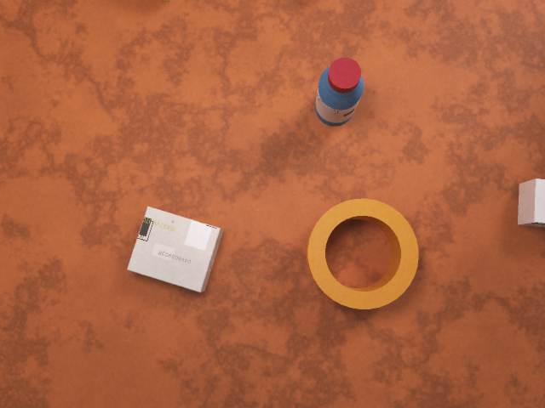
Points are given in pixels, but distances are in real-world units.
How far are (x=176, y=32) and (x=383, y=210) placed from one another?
31.4cm

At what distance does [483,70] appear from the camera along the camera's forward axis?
0.55 meters

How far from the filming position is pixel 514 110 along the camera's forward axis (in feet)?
1.79

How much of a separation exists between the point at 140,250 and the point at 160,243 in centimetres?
2.2

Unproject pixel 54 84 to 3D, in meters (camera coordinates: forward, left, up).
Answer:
(0.567, 0.252, 0.138)

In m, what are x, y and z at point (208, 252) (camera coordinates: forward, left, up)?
(0.513, 0.068, -0.052)

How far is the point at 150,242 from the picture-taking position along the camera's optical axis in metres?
0.52

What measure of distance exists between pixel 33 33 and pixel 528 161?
58.6cm

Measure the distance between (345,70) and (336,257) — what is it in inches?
7.95

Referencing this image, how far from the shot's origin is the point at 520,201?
20.78 inches

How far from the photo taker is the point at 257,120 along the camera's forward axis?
1.817 ft

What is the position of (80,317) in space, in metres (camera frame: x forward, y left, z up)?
(0.538, 0.211, -0.125)

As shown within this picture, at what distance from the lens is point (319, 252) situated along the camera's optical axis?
19.22 inches

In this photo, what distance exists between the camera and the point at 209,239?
0.51 meters

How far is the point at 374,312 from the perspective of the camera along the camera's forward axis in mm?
527

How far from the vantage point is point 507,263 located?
52.7 centimetres
